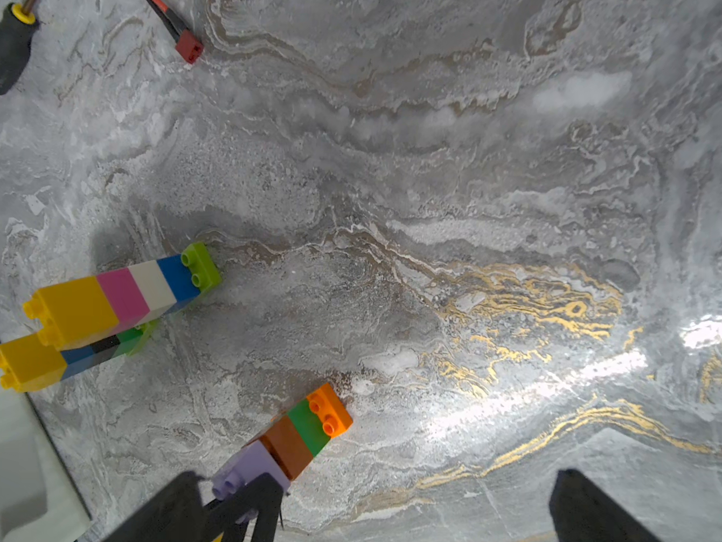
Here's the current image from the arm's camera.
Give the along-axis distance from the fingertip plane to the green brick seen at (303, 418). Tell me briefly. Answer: Estimated 113 mm.
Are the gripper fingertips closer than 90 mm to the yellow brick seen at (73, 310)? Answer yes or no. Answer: no
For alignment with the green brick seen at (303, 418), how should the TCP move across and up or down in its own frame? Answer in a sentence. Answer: The gripper should go 53 mm to the left and 90 mm down.
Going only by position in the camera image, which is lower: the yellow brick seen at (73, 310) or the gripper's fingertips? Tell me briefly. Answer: The gripper's fingertips are lower in the camera image.
